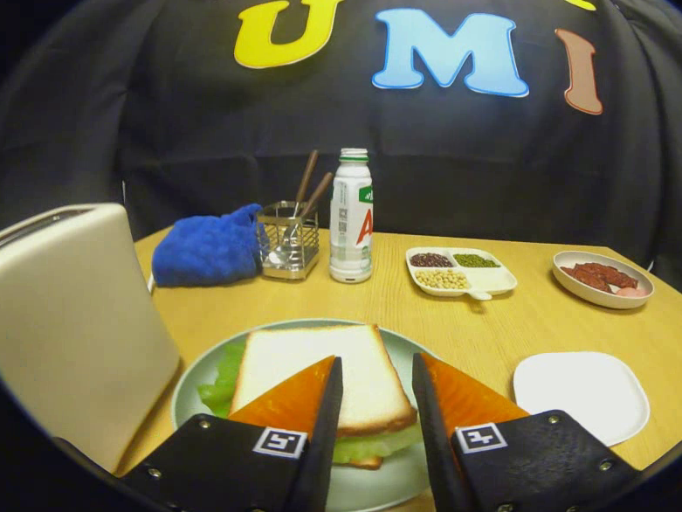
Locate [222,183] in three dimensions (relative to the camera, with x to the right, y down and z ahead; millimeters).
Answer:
(-319, -215, 691)

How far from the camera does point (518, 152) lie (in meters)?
0.51

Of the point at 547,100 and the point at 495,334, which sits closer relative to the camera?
the point at 495,334

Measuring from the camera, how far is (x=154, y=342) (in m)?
0.18

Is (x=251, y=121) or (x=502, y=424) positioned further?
(x=251, y=121)

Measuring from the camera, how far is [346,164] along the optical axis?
36.2 centimetres

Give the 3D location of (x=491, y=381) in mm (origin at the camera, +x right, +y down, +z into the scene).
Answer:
(127, 129, 204)

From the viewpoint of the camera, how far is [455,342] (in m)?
0.27

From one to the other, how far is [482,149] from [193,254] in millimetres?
603

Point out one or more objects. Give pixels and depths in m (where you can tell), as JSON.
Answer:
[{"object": "round plate", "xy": [370, 487]}, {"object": "toaster", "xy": [72, 330]}, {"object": "white tray", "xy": [584, 396], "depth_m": 0.145}, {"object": "wooden table", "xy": [440, 321], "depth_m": 0.309}]

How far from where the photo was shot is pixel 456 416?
0.262 feet

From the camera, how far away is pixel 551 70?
39.2 centimetres

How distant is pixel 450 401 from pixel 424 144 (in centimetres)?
58.8

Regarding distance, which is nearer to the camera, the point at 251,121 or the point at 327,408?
the point at 327,408

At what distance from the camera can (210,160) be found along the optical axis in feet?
2.21

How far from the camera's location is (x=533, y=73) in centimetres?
41.3

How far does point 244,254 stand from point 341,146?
1.189 feet

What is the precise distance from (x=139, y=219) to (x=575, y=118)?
134.6cm
